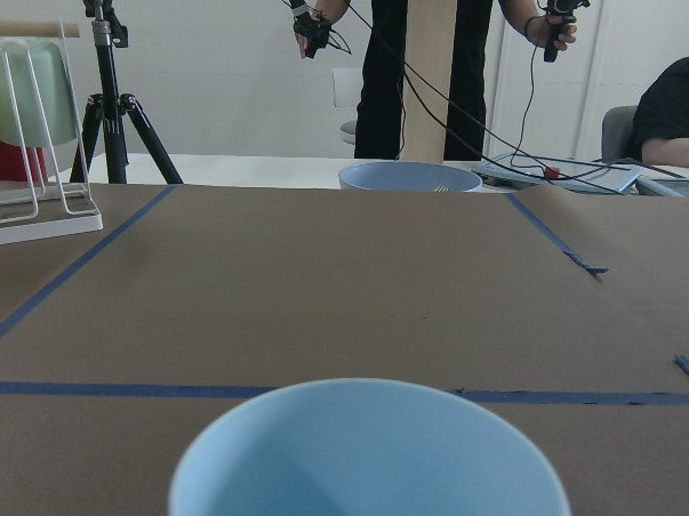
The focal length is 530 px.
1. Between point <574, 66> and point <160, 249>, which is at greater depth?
point <574, 66>
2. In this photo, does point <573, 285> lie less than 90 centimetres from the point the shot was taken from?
yep
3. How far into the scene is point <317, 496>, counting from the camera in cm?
15.0
